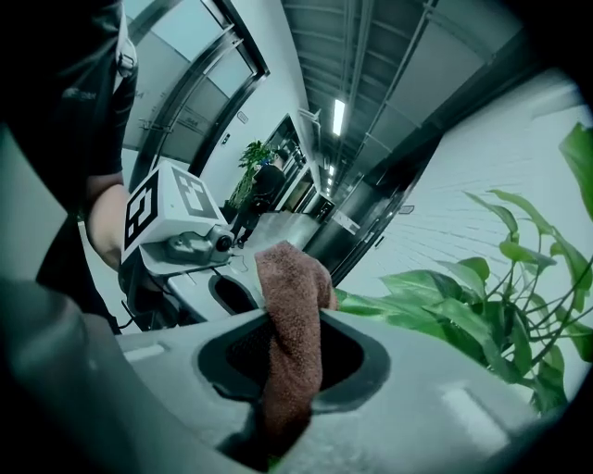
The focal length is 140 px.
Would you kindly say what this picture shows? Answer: It shows a fisheye view of an indoor space, with a brown cloth hanging over a dark-rimmed opening in a pale surface, green leaves to the right and a person in dark clothing to the left.
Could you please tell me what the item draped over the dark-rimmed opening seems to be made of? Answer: It seems to be made of a soft, fuzzy fabric, rather like towelling.
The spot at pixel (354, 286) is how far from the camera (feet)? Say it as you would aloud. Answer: four feet
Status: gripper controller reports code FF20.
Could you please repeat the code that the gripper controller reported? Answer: The code is FF20.
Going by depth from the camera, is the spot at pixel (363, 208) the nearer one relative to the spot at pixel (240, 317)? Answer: no
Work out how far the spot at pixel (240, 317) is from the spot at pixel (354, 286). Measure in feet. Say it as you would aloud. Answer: five feet
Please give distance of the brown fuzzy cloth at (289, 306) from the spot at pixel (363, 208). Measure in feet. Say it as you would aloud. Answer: eleven feet
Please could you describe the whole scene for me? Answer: This is a wide, tilted view inside a building with pale walls, a dark ceiling and bright overhead lights. In front is a pale surface with a brown cloth over a dark-rimmed opening, and leafy green plants stand to the right. On the left, a person in dark clothing is beside a device with black-and-white square markers, and someone else can be seen further back.
